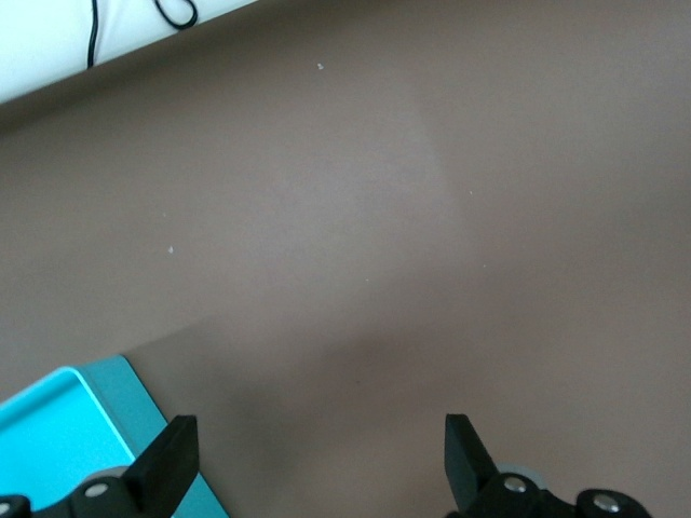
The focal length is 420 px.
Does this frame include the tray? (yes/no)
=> Yes
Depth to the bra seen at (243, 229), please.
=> No bra in view, so I can't say.
